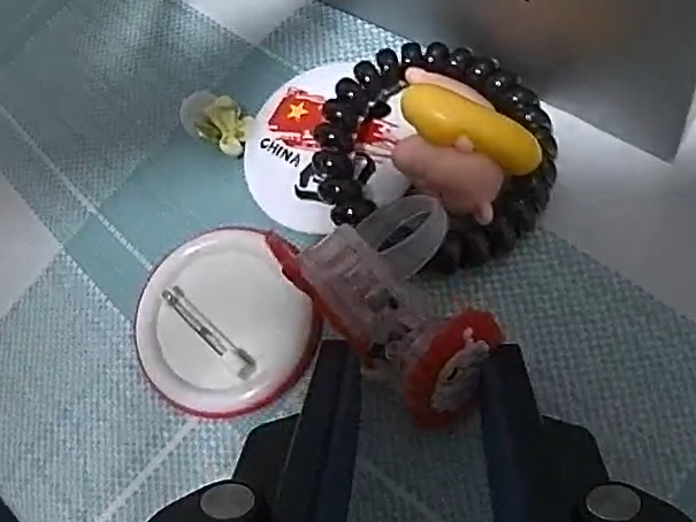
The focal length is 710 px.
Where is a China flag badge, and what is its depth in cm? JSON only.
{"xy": [289, 131], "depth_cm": 15.8}
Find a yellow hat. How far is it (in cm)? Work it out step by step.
Position in the image: (466, 131)
Endpoints: (398, 97), (542, 162)
Size in the image = √((542 - 398)² + (162 - 97)²) = 158 px
Physical size ≈ 3.0 cm
Depth = focal length × physical size / size in the image = 710 × 3.0 / 158 = 13.5 cm
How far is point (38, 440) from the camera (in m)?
0.14
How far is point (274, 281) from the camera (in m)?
0.14
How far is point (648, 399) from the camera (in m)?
0.12
